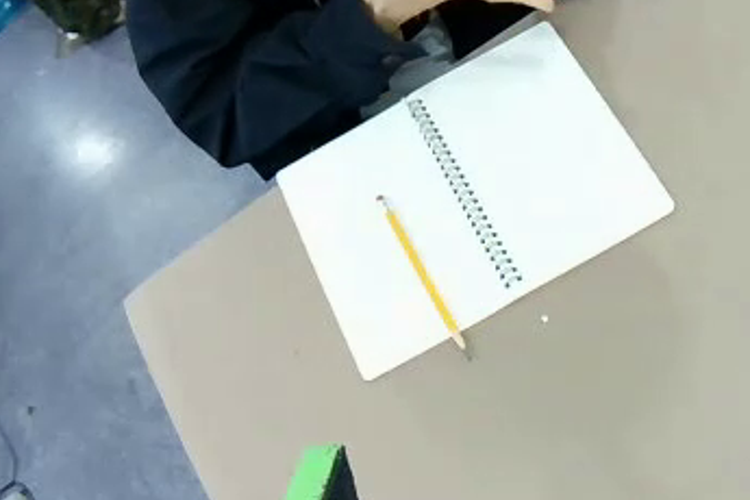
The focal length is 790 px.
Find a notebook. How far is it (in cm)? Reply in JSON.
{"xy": [507, 166], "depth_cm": 64.4}
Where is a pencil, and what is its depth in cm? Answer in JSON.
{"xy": [455, 333], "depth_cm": 59.9}
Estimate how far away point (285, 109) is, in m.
0.68
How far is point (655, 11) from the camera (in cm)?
67.0
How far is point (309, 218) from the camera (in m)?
0.66
